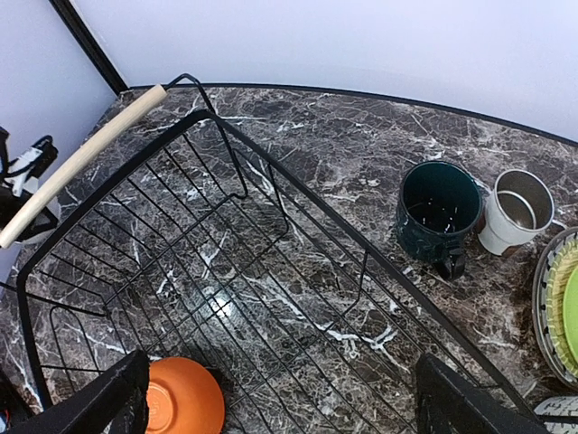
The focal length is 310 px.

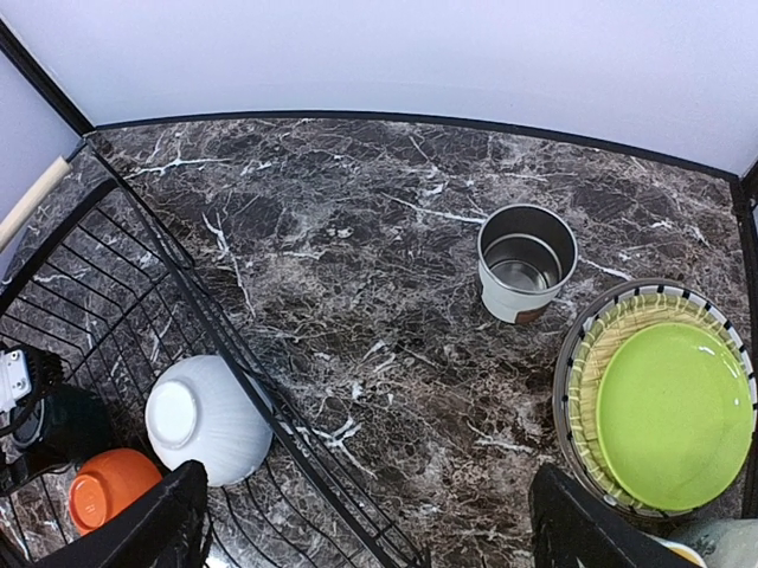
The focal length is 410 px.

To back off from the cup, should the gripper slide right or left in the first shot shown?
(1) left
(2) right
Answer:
1
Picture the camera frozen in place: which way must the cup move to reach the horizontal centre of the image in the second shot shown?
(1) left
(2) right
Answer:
2
